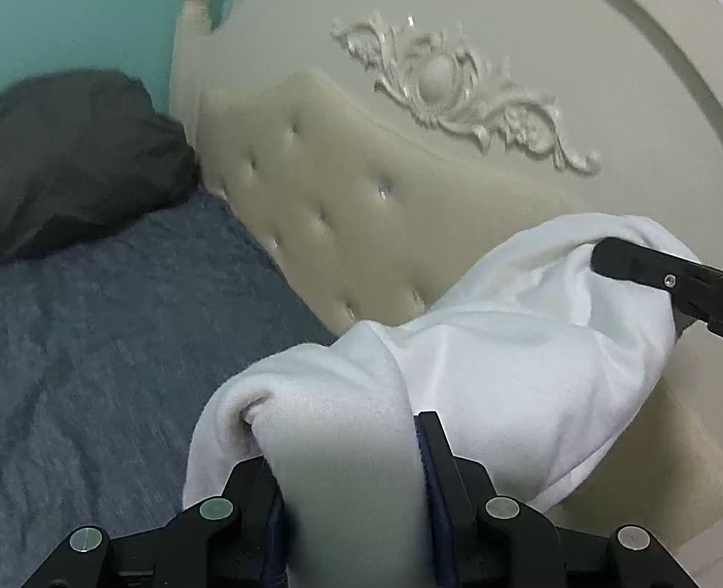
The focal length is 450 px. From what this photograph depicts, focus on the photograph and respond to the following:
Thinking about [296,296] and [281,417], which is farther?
[296,296]

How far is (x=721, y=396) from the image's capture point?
0.292 metres

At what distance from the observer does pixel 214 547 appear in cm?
6.7

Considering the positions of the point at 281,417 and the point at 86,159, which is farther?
the point at 86,159

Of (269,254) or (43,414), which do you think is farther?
(269,254)

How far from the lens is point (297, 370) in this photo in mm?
103

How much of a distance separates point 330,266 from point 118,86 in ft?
1.711

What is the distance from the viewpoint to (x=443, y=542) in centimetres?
7.4

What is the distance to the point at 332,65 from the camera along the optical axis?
1.726 feet

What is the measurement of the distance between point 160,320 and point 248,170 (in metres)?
0.284

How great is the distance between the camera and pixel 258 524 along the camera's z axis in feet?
0.239

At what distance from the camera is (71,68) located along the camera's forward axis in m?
0.688

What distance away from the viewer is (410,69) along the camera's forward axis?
0.446 m

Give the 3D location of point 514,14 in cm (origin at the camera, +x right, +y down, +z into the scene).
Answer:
(14.3, -26.4, 34.4)

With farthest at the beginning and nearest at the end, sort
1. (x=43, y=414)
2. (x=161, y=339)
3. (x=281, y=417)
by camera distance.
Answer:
(x=161, y=339)
(x=43, y=414)
(x=281, y=417)

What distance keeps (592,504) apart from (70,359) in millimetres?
676

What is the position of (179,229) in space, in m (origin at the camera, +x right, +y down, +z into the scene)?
(-0.325, -0.117, 0.751)

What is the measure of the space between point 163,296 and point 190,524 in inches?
24.67

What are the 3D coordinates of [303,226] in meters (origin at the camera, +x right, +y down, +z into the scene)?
(-0.083, -0.097, 0.637)

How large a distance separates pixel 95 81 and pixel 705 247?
0.904 metres

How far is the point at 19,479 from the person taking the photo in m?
0.368

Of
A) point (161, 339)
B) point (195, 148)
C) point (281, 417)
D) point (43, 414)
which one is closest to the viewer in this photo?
point (281, 417)

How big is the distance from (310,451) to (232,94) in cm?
74.0
